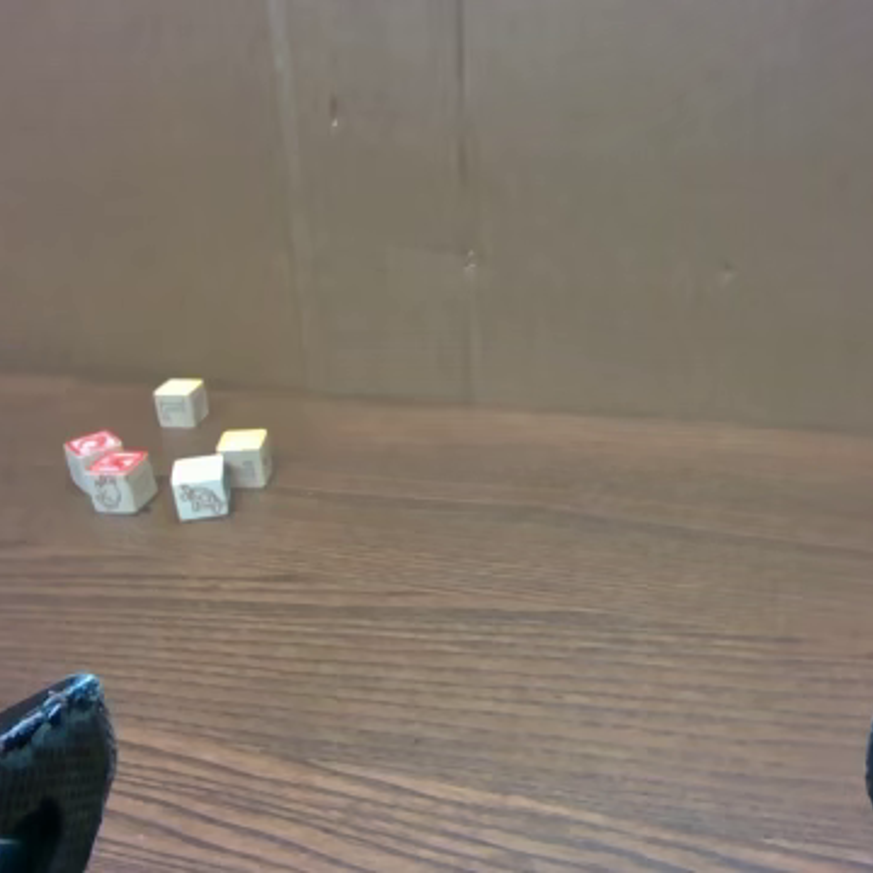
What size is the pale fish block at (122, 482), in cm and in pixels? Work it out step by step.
Actual size ≈ 3.9 cm
Edges: (122, 452), (122, 512)
Size in pixels = 512 - 452 = 60 px
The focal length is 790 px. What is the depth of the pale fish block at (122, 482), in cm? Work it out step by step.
Distance from the camera = focal length * actual size / size in pixels = 790 * 3.9 / 60 = 51.4 cm
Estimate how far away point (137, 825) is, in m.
0.297
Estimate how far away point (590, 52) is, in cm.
52.4
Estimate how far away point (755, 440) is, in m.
0.583
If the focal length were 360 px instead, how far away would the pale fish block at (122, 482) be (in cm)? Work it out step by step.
Distance from the camera = focal length * actual size / size in pixels = 360 * 3.9 / 60 = 23.4 cm
